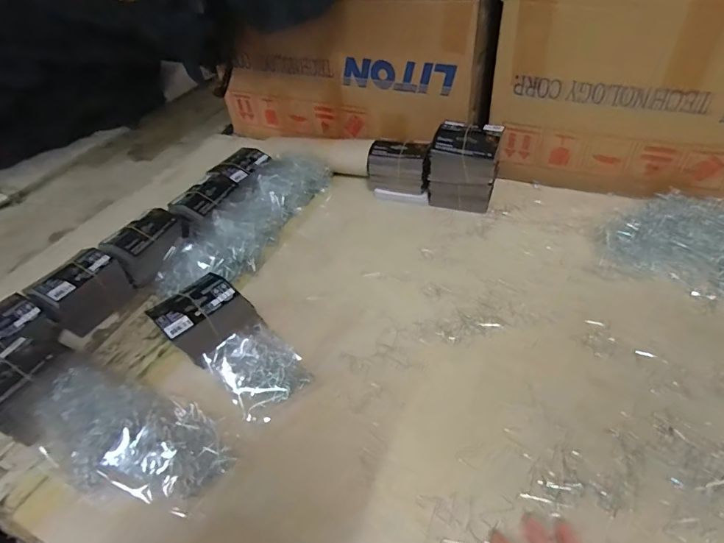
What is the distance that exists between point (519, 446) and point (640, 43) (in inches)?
22.38

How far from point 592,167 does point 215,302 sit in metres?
0.651

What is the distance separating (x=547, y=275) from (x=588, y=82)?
305 mm

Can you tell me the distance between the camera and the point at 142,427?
476 mm

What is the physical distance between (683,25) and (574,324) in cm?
41.8

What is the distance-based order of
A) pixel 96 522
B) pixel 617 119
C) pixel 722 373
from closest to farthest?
pixel 96 522, pixel 722 373, pixel 617 119

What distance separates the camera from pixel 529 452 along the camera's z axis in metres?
0.458

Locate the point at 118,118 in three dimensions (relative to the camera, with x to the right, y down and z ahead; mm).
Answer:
(-691, -436, 1272)

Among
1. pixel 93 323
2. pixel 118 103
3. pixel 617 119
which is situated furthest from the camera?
pixel 118 103

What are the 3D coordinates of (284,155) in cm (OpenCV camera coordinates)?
(-14.7, -22.0, 84.9)

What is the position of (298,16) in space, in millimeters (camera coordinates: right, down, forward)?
(-108, -433, 761)

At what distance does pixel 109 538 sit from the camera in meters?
0.434

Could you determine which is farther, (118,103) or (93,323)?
(118,103)

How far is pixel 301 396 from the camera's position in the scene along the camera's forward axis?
522mm

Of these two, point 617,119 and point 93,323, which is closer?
point 93,323

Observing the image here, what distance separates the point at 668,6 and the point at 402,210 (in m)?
0.452

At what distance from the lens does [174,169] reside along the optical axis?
36.66 inches

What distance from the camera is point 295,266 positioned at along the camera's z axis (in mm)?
690

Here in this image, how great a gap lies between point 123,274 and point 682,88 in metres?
0.841

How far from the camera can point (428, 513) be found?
1.389 ft

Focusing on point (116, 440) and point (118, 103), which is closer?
point (116, 440)

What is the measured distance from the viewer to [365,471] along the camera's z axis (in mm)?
458

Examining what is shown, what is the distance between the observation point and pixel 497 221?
74.2 centimetres
